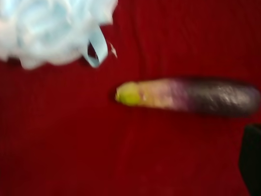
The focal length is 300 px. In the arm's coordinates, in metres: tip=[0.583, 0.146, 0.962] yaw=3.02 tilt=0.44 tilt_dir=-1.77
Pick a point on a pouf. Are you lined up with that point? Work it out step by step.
Pouf: pixel (31, 11)
Going straight down, the gripper lands at: (105, 109)
Error right in the picture ≈ -0.061 m
Error up in the picture ≈ 0.088 m
Picture right, in the arm's axes = (cos(yaw), sin(yaw)) = (cos(3.02), sin(3.02)) = (-0.993, 0.121)
Picture up, in the arm's axes = (-sin(yaw), cos(yaw)) = (-0.121, -0.993)
Move = error right × picture right + error up × picture up = -0.061 × (-0.993, 0.121) + 0.088 × (-0.121, -0.993) = (0.050, -0.095) m
Target = tip + move = (0.583, 0.146) + (0.050, -0.095) = (0.633, 0.051) m
Distance to move = √(0.050² + (-0.095)²) = 0.107 m
Lined up (within 0.02 m)? 0.107 ≥ 0.02, so no
